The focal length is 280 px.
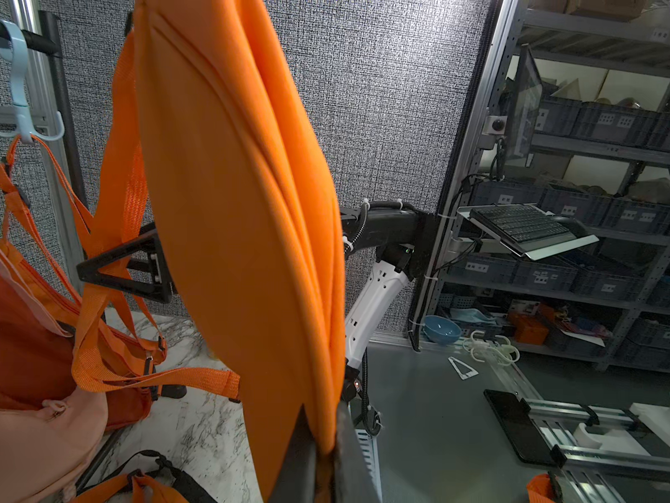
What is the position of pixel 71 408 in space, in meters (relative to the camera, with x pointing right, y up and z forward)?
(-0.394, -0.220, 0.390)

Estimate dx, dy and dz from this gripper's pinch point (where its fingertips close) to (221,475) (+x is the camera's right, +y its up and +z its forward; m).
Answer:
(-0.179, -0.289, 0.344)

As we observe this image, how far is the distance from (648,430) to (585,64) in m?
1.966

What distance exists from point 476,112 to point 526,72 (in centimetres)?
12.4

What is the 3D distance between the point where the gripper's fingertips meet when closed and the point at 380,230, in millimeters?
403

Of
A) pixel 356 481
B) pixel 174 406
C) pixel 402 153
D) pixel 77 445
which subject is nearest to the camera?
pixel 356 481

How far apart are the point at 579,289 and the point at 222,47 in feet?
8.139

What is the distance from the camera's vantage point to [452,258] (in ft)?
2.563

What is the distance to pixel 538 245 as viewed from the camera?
2.107 ft

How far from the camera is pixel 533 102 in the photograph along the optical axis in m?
0.642

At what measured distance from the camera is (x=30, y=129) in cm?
34.0

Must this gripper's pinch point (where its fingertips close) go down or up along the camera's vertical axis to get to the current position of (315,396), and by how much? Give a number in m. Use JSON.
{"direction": "up", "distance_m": 0.017}

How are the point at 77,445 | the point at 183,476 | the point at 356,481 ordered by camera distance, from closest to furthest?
the point at 356,481 → the point at 77,445 → the point at 183,476

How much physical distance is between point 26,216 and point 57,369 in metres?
0.214

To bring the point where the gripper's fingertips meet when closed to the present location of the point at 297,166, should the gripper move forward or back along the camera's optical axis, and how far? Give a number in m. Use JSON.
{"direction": "back", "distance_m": 0.019}

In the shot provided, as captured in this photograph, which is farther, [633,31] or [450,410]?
[633,31]

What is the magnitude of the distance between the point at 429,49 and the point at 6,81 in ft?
2.970

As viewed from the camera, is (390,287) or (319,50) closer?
(390,287)

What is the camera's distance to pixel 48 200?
67.6 cm

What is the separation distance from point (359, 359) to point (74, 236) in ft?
2.736

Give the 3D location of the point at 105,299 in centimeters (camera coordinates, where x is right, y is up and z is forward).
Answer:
(-20.7, -4.1, 23.9)

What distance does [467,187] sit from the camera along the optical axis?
2.294ft

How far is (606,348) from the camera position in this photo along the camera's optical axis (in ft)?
6.705

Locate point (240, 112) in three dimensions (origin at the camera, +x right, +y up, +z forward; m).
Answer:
(-0.024, 0.033, 0.070)

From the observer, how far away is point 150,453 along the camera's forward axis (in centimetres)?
42.6

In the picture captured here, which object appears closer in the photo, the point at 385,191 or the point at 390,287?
the point at 390,287

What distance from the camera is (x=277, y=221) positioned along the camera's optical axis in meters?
0.070
